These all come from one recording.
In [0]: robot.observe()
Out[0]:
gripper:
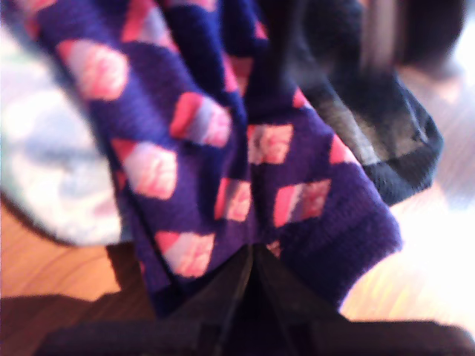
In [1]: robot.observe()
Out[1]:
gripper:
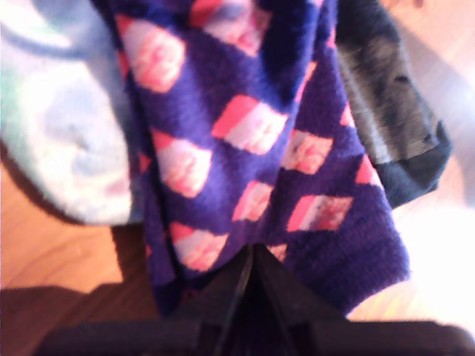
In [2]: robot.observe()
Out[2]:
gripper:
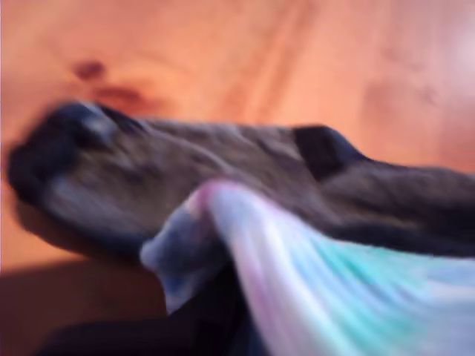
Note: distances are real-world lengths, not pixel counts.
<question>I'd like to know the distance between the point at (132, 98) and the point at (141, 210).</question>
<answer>~2.8 inches.</answer>
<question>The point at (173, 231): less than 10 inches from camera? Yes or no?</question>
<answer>Yes.</answer>
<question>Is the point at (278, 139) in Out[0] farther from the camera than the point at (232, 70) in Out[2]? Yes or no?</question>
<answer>No.</answer>
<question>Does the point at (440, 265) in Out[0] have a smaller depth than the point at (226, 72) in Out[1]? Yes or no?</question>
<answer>No.</answer>
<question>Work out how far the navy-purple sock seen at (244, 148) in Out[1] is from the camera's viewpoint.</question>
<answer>~4.3 inches.</answer>
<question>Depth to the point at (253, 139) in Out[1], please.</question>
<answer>~4.3 inches.</answer>
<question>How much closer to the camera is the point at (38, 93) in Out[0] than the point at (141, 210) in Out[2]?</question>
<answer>1.6 inches.</answer>
